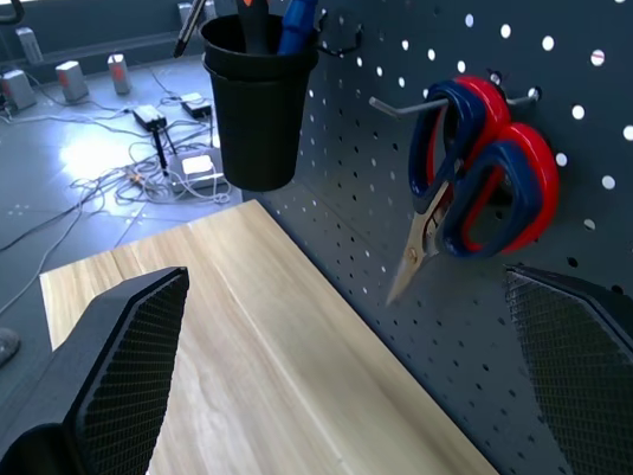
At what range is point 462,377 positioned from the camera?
379 millimetres

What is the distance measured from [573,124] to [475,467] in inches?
11.21

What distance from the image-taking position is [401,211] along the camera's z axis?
0.36 m

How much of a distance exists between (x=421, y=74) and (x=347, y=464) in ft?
0.98

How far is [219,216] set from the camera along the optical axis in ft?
2.16

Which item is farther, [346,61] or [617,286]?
[346,61]

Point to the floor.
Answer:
(68, 191)

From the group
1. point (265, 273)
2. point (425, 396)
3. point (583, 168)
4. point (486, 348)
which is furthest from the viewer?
point (265, 273)

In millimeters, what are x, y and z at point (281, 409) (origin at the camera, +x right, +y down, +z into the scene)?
(-31, 150, 409)

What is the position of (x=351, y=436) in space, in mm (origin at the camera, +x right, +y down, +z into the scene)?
(30, 166, 392)

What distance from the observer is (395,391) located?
0.43 metres

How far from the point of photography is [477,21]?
9.51 inches

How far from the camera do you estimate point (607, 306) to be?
7.6cm

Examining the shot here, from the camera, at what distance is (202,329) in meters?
0.48

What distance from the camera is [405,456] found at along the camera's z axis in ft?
1.25

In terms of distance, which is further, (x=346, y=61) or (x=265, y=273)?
(x=265, y=273)

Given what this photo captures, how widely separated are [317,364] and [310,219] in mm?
167

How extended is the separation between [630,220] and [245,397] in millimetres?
327
